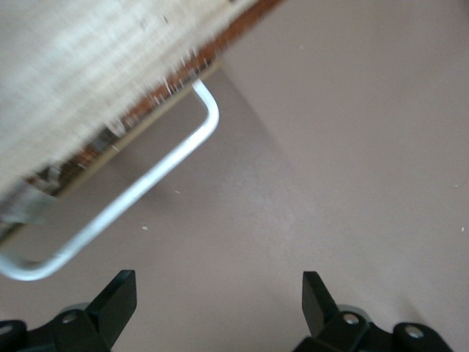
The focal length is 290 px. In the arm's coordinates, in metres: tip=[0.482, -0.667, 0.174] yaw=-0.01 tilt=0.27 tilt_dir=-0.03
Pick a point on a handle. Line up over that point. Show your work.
Handle: pixel (33, 269)
Spot straight below the gripper: (187, 218)
Offset right in the image ≈ -0.119 m
Offset up in the image ≈ -0.002 m
Image right, in the arm's axes = (cos(yaw), sin(yaw)) = (cos(-0.01), sin(-0.01)) = (1.000, -0.010)
Image up, in the arm's axes = (-sin(yaw), cos(yaw)) = (0.010, 1.000)
Move = offset right × image right + offset up × image up = -0.119 × (1.000, -0.010) + (-0.002) × (0.010, 1.000) = (-0.119, -0.001) m
New position = tip + move = (0.482, -0.667) + (-0.119, -0.001) = (0.363, -0.668) m
Distance to move = √((-0.119)² + (-0.001)²) = 0.119 m
Lined up already (within 0.02 m)? 0.119 ≥ 0.02, so no
